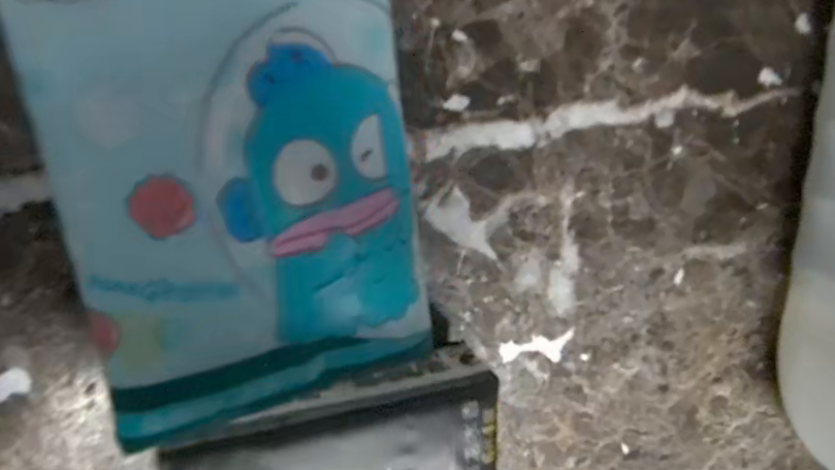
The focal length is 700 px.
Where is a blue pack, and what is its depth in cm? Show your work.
Location: (198, 32)
Endpoints: (53, 185), (395, 82)
Span in pixels = sqrt((395 - 53)^2 + (185 - 82)^2) = 357 px
True span ≈ 4.9 cm
Depth = focal length * true span / span in pixels = 700 * 4.9 / 357 = 9.6 cm
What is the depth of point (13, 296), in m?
0.120
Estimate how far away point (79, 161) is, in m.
0.090
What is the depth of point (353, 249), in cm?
10.5
